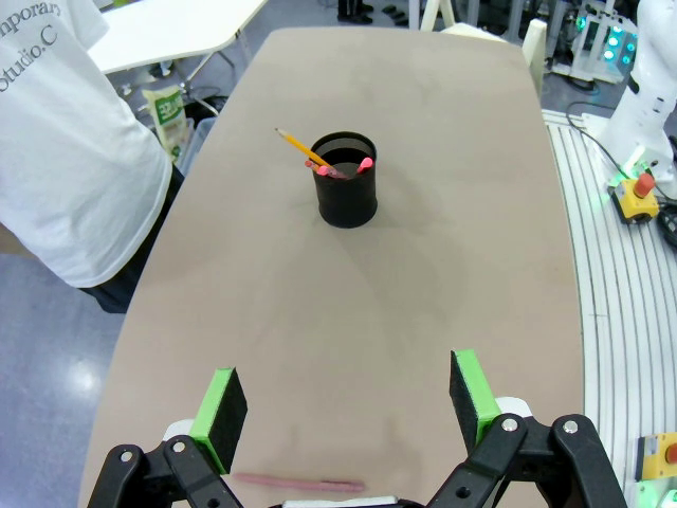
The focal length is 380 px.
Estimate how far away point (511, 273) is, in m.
0.466
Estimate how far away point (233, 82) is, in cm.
217.4
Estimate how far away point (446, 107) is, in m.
0.629
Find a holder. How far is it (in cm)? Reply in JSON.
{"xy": [346, 193], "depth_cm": 45.5}
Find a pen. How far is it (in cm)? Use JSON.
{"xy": [298, 484], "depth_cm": 36.3}
